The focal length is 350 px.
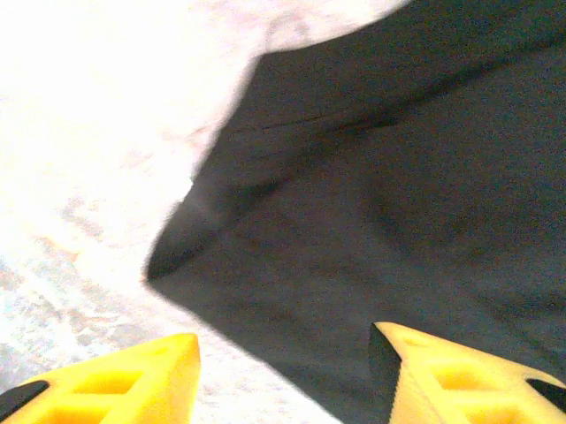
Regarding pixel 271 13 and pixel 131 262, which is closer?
pixel 271 13

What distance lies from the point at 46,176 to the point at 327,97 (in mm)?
117

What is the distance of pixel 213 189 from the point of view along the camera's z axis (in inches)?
5.21

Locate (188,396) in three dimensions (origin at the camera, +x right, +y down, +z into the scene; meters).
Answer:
(-0.021, 0.044, 0.082)

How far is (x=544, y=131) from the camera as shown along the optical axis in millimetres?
110

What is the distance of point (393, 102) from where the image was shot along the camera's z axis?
113mm

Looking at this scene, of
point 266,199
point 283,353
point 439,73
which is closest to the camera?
point 439,73

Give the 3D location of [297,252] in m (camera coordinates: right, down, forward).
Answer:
(0.007, 0.015, 0.135)

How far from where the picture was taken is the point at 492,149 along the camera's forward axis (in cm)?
11.4

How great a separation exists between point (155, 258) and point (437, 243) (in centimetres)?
11.1

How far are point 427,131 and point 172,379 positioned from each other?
0.340 feet

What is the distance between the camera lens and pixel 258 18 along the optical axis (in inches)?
4.37

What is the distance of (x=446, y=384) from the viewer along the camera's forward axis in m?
0.069

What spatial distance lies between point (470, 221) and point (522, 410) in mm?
79

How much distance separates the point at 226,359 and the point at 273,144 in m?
0.101

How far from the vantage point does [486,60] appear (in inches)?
4.15

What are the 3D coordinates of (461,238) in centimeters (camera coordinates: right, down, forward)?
(6.6, 0.9, 12.5)

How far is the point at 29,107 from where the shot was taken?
132 millimetres

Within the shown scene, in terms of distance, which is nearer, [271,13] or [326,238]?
[271,13]

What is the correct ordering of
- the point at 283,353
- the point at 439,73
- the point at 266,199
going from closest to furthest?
the point at 439,73 < the point at 266,199 < the point at 283,353

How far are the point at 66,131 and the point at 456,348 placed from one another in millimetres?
147

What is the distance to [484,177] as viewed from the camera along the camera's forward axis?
0.383 ft

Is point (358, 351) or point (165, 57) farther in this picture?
point (358, 351)
